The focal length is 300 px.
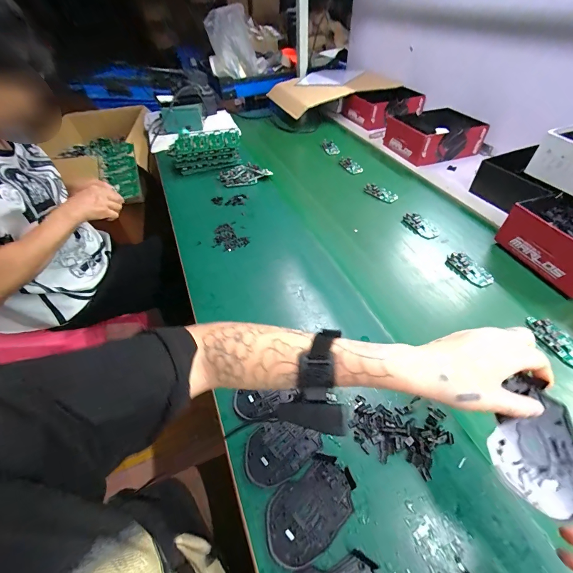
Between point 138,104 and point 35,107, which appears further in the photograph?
point 138,104

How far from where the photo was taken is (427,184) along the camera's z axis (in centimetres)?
84.6

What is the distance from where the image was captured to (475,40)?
3.589 feet

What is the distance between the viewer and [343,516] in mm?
341

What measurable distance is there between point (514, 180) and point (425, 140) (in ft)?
0.858

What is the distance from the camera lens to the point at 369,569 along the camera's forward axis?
0.309m

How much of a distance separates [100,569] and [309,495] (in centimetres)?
23.5

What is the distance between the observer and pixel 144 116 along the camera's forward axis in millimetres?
1243

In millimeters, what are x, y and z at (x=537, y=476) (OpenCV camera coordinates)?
(222, 168, 264)

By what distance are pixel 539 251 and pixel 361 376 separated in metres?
0.529

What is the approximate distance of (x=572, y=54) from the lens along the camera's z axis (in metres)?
1.018

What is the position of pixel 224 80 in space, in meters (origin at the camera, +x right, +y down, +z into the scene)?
(-0.286, -0.955, 1.381)

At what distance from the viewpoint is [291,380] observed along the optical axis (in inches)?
11.54

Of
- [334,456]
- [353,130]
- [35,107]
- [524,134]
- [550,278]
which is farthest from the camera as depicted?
[524,134]

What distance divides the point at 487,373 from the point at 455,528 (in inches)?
8.00

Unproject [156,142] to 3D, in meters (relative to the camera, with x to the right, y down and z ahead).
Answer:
(-0.491, -0.546, 1.131)

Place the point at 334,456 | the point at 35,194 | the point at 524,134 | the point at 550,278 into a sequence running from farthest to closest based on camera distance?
1. the point at 524,134
2. the point at 35,194
3. the point at 550,278
4. the point at 334,456

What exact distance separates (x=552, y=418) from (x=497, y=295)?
0.331 meters

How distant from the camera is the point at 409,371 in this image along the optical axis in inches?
10.67

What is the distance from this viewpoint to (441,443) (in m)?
0.383

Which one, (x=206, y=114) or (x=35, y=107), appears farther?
(x=206, y=114)

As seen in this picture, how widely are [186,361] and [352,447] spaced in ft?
0.852

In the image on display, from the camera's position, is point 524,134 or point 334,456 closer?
point 334,456
